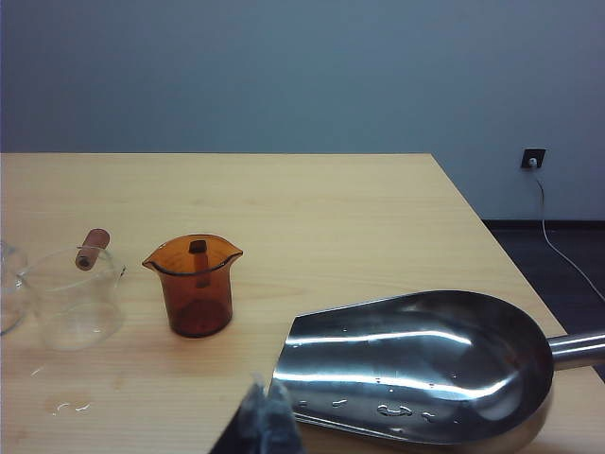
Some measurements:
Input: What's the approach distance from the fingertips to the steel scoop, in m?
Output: 0.130 m
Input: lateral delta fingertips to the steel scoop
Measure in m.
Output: 0.076 m right
